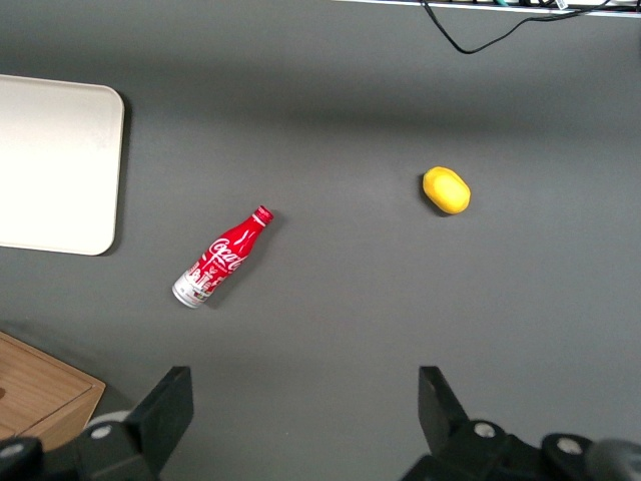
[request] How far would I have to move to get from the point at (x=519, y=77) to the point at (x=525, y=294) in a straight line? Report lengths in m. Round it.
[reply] Estimated: 0.36 m.
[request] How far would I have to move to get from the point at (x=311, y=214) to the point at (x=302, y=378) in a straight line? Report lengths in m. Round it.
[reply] Estimated: 0.27 m.
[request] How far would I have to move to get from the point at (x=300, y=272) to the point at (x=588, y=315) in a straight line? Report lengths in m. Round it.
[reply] Estimated: 0.49 m.
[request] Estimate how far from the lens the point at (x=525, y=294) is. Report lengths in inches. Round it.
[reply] Estimated at 25 in.
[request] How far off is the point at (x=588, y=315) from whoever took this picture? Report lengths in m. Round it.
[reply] 0.64 m from the camera.
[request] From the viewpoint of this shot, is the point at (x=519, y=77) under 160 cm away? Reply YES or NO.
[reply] YES
